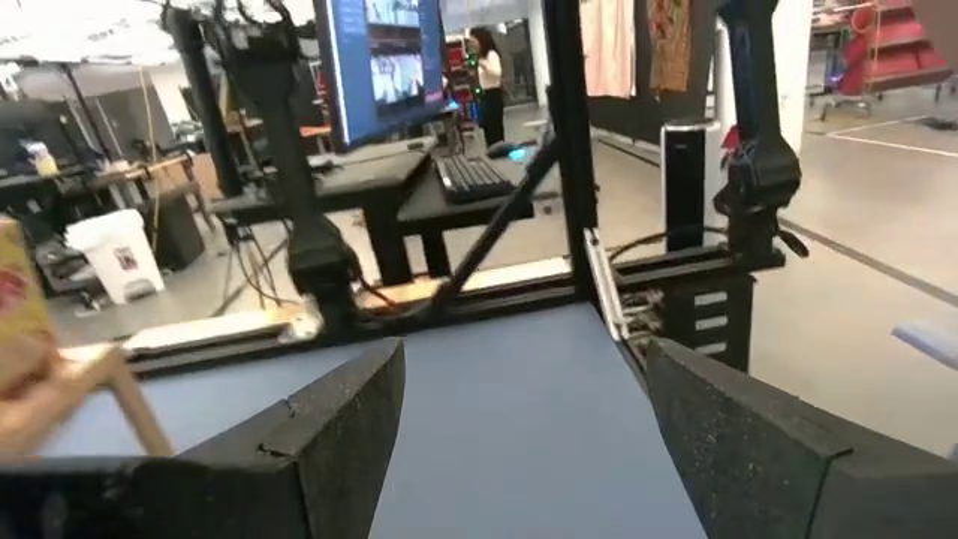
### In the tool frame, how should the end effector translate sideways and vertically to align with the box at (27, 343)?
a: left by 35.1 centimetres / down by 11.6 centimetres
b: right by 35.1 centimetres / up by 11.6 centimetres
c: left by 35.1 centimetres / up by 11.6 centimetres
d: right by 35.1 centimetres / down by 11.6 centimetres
a: left by 35.1 centimetres / down by 11.6 centimetres

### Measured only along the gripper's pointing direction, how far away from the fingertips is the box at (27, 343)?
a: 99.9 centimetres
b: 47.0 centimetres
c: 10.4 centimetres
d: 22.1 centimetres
d: 22.1 centimetres

